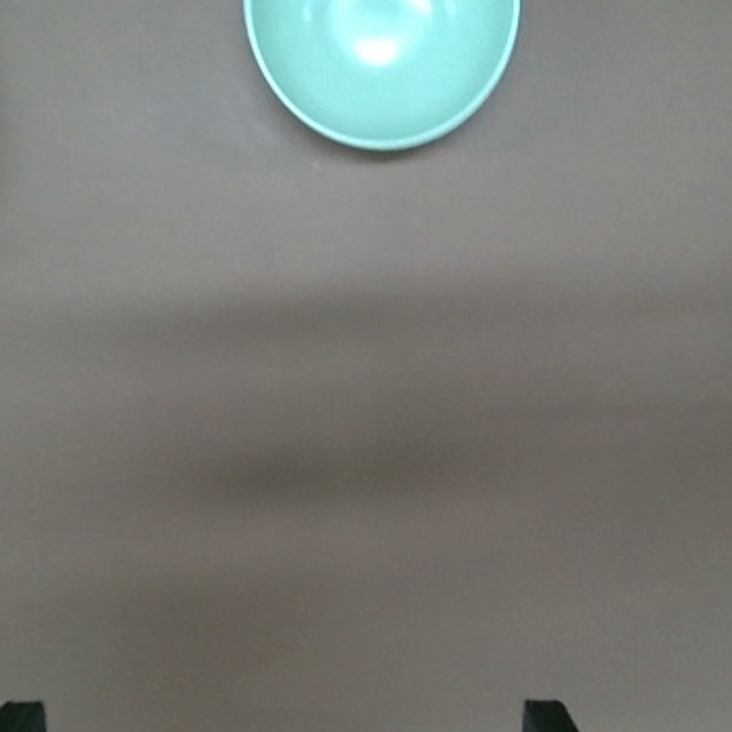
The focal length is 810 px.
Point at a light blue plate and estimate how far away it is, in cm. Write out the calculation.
Location: (379, 9)
Endpoints: (248, 28), (516, 28)
Apparent size = 516 − 248 = 268 px
Real size ≈ 13.4 cm
Depth = focal length × real size ÷ apparent size = 810 × 13.4 ÷ 268 = 40.5 cm
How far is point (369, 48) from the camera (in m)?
0.43
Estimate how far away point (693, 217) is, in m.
0.47
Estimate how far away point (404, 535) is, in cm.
52.3
